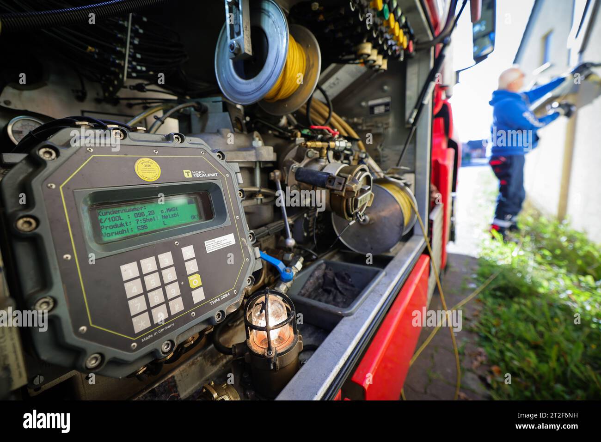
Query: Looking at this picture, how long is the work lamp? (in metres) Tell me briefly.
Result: Based on the photo, the length of the work lamp is estimated at 0.195 m.
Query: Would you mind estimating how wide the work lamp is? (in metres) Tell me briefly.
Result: To grasp the work lamp, the gripper must open about 0.101 m.
